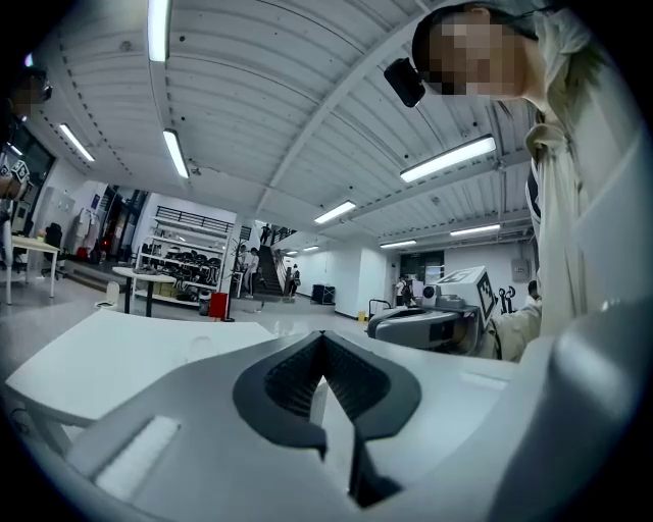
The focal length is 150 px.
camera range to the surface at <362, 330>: 364.4 centimeters
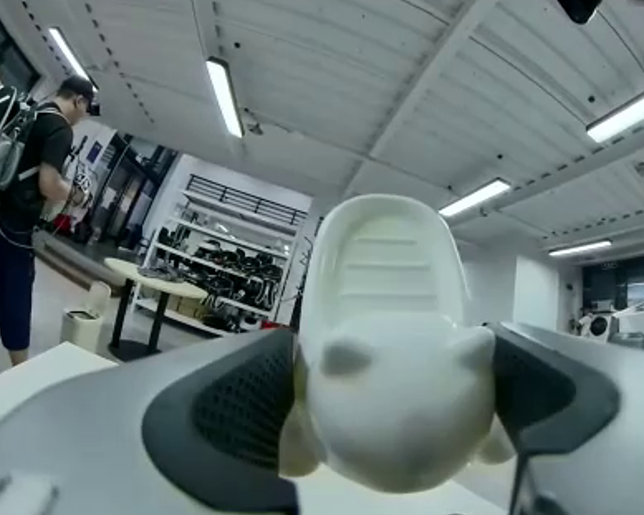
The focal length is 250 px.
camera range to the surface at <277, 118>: 288.3 centimeters
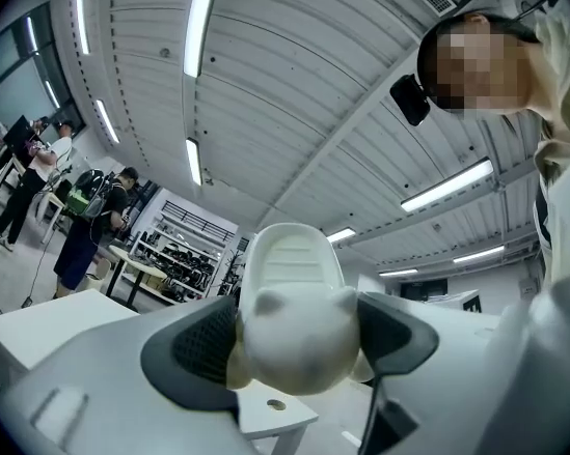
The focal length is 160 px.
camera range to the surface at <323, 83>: 117.3 centimeters
